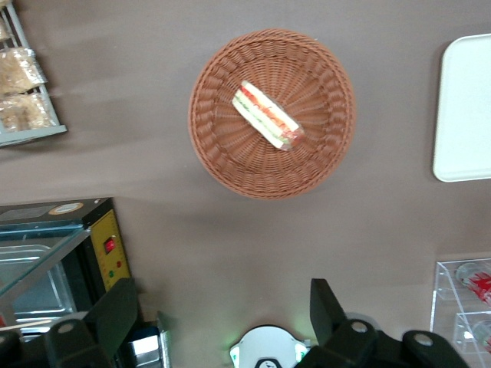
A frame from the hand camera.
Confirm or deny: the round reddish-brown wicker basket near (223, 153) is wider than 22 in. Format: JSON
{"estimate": false}
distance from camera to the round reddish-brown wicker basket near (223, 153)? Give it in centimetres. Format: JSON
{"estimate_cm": 58.6}
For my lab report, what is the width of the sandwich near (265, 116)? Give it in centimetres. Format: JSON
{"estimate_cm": 5.1}
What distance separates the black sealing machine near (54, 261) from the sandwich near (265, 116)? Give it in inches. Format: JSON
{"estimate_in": 15.5}
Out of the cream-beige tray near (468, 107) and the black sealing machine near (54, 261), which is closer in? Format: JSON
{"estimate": "black sealing machine"}
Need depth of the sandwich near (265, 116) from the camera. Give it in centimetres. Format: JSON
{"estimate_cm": 47.9}
